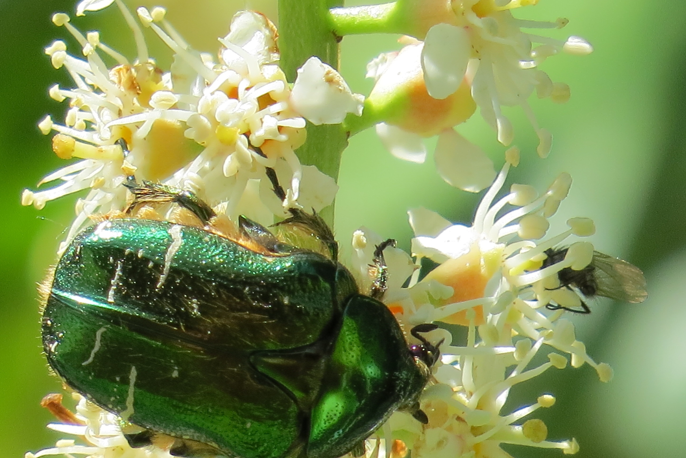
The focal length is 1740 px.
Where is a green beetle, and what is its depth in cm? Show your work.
Pixel: (229, 337)
Opposite edges: (47, 286), (419, 392)
Size in the image = sqrt((419 - 47)^2 + (392 - 286)^2) = 387 px
Real size ≈ 1.7 cm
Distance from the camera = focal length * real size / size in the image = 1740 * 1.7 / 387 = 7.6 cm
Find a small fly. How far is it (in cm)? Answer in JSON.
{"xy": [598, 280], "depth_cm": 8.9}
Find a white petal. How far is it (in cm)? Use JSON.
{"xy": [445, 59], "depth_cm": 7.7}
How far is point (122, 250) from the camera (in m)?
0.077
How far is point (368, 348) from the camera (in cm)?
7.9
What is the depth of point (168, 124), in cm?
8.0
